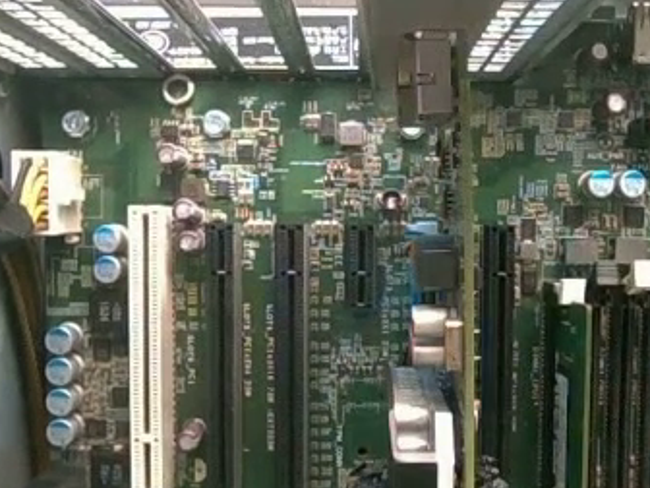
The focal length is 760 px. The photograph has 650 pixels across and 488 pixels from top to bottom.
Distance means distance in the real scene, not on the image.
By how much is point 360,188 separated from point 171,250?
0.194 feet

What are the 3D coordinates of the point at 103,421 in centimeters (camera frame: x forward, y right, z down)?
(23.5, -6.7, 5.4)

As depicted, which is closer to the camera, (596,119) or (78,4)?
(78,4)

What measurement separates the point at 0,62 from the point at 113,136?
1.43 inches

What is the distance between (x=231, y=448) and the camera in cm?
23.1

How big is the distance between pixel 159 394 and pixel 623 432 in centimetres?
13.9

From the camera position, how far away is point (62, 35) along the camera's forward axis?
186 millimetres

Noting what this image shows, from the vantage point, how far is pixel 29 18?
0.561 feet

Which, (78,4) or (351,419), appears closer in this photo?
(78,4)

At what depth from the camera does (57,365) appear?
0.748ft

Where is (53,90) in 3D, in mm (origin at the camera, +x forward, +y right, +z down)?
(234, -80, -46)

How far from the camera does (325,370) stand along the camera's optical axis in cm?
23.2

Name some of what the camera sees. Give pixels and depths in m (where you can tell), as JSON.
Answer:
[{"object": "gpu", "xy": [426, 467]}, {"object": "motherboard", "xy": [331, 179], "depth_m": 0.231}]

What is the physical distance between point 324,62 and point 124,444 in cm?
13.0

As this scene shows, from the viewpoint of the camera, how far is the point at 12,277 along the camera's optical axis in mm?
223

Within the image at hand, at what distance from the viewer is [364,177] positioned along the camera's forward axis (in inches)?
9.07

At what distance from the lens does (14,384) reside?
0.231 m
